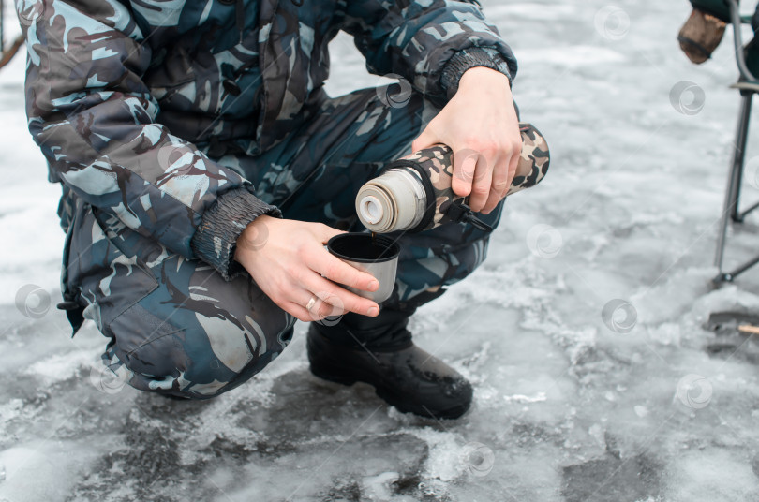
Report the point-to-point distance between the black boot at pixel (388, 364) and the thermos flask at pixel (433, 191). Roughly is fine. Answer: 356 mm
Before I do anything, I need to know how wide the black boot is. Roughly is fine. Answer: 123 mm
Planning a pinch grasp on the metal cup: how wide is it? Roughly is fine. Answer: 79 mm
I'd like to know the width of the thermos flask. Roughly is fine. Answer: 80 mm
